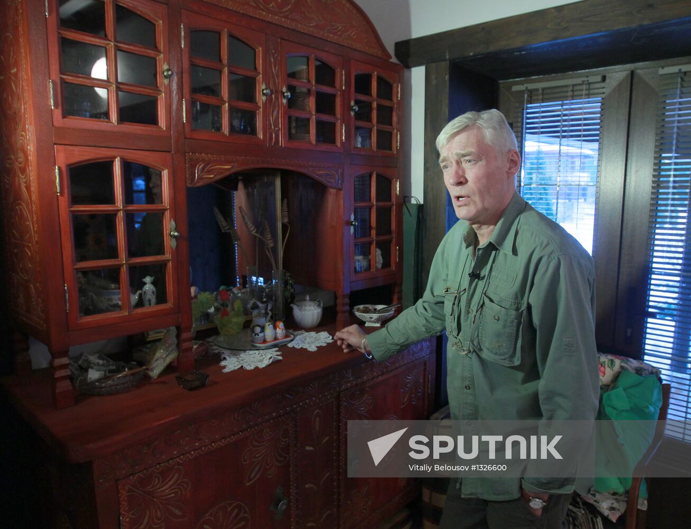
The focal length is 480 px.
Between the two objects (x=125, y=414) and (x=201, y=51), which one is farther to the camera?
(x=201, y=51)

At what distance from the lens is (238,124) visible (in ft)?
5.87

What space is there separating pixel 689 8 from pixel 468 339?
4.90ft

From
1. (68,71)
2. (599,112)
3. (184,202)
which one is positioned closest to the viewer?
(68,71)

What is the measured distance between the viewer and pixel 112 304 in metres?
1.50

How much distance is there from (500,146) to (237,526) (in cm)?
148

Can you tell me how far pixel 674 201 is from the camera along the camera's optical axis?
221 centimetres

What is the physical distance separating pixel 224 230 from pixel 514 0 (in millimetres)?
1675

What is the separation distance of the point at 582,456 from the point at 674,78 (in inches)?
71.0

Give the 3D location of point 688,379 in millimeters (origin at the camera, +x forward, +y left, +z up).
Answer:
(2238, -1589, -530)

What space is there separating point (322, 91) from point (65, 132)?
1064 millimetres

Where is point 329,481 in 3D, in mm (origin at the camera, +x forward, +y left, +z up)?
(1923, 65, -861)

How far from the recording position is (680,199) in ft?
7.19

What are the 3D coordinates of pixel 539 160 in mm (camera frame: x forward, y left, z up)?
(2611, -1048, 564)

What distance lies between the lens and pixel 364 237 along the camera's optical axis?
7.67 feet

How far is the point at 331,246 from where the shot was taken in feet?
7.46

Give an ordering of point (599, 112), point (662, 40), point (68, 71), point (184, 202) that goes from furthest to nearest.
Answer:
point (599, 112) > point (662, 40) > point (184, 202) > point (68, 71)

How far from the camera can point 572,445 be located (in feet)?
4.28

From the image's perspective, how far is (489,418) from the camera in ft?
4.84

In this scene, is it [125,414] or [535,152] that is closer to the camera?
[125,414]

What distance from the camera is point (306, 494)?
1.83 m

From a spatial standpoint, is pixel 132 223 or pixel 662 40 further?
pixel 662 40

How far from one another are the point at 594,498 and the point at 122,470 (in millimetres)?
1847
